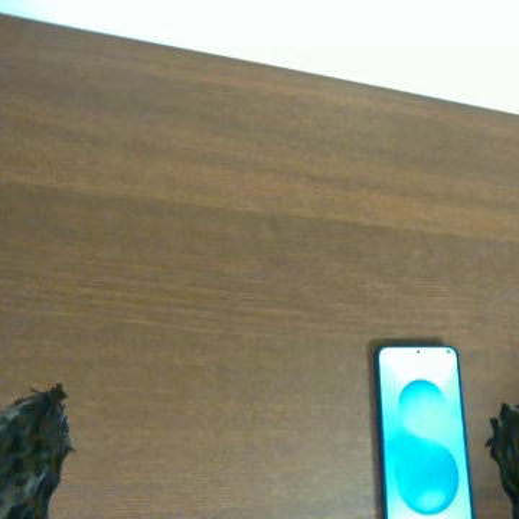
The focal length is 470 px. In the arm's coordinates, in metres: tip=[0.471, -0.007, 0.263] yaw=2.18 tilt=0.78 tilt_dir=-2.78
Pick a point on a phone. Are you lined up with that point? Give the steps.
Phone: pixel (424, 470)
Spot straight below the gripper: (200, 409)
Error right in the image ≈ 0.178 m
Error up in the image ≈ -0.047 m
Image right, in the arm's axes = (cos(yaw), sin(yaw)) = (cos(2.18), sin(2.18)) = (-0.572, 0.820)
Image up, in the arm's axes = (-sin(yaw), cos(yaw)) = (-0.820, -0.572)
Move = error right × image right + error up × image up = 0.178 × (-0.572, 0.820) + (-0.047) × (-0.820, -0.572) = (-0.063, 0.173) m
New position = tip + move = (0.471, -0.007) + (-0.063, 0.173) = (0.408, 0.166) m
Distance to move = √((-0.063)² + 0.173²) = 0.184 m
Lined up (within 0.02 m)? 0.184 ≥ 0.02, so no
